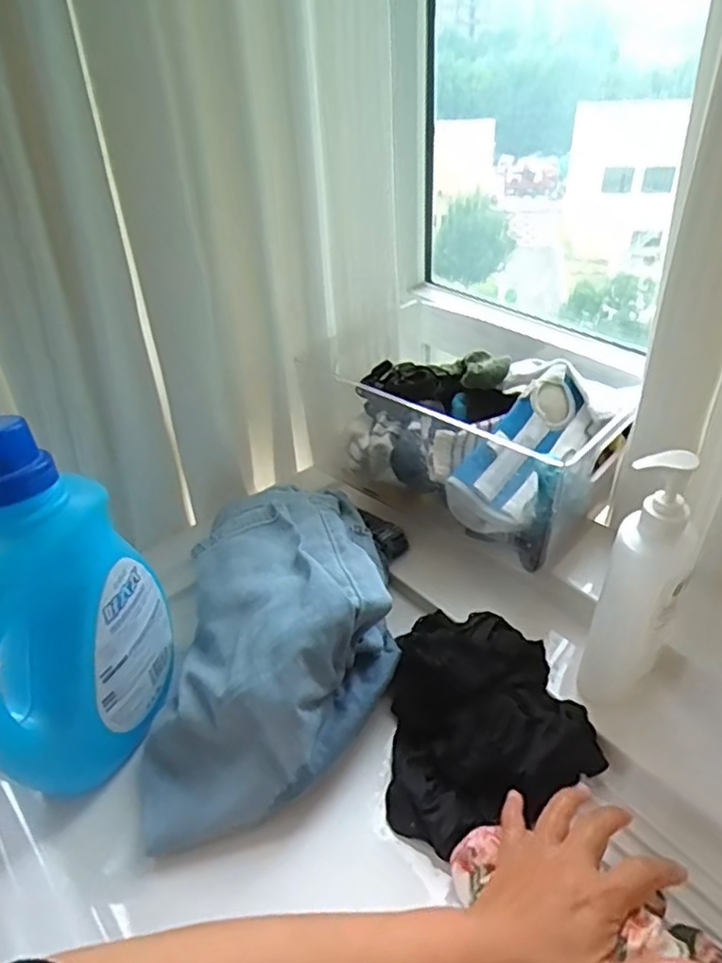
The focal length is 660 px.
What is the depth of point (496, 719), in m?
0.505
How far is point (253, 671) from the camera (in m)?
0.542
